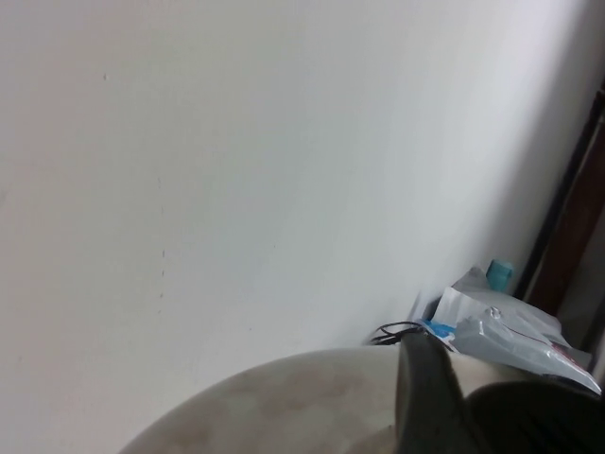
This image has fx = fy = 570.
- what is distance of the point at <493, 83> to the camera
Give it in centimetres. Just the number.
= 92.5
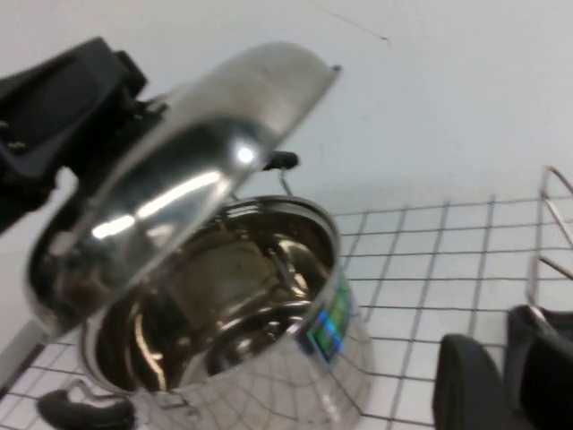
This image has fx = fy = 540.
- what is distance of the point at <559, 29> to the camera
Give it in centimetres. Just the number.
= 46.2
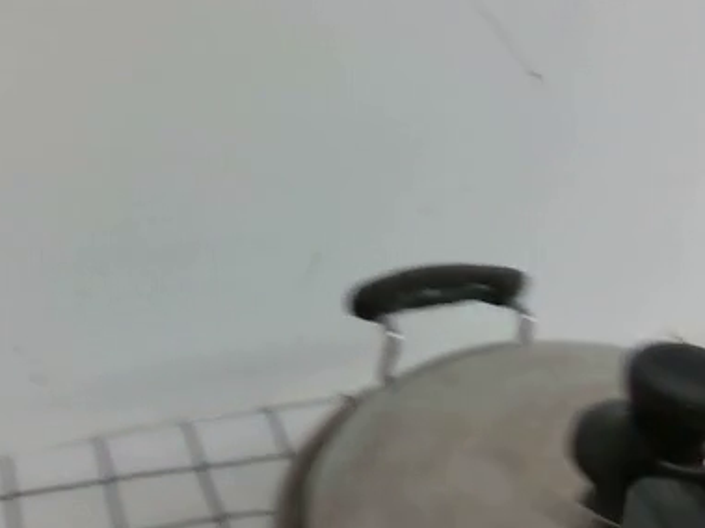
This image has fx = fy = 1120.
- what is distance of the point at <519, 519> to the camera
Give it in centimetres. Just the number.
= 33.7
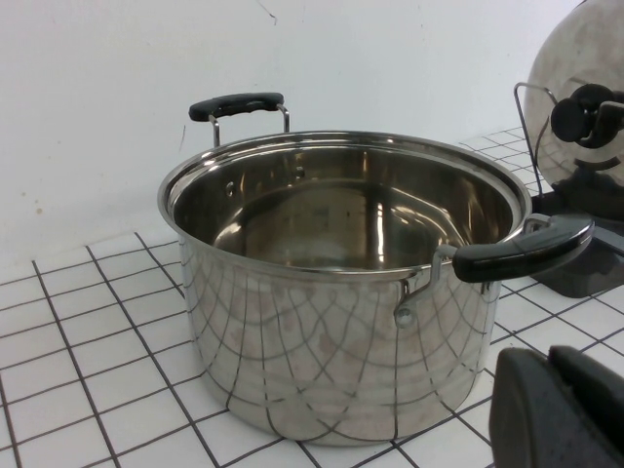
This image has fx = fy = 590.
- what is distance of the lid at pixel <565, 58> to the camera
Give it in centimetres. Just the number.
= 51.4
